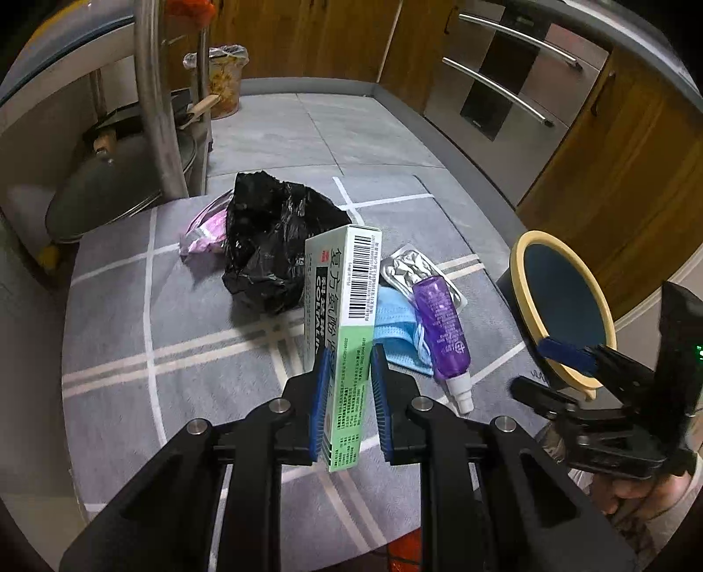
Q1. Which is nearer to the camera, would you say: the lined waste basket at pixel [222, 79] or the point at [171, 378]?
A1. point at [171, 378]

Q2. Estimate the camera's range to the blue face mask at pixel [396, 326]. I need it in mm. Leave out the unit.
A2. 215

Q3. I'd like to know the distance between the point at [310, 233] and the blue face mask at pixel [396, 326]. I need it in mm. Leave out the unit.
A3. 100

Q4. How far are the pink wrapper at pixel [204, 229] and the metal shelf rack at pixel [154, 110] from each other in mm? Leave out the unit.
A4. 148

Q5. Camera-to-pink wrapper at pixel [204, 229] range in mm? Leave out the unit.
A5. 217

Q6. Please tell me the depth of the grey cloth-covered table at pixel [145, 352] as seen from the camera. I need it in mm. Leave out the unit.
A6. 181

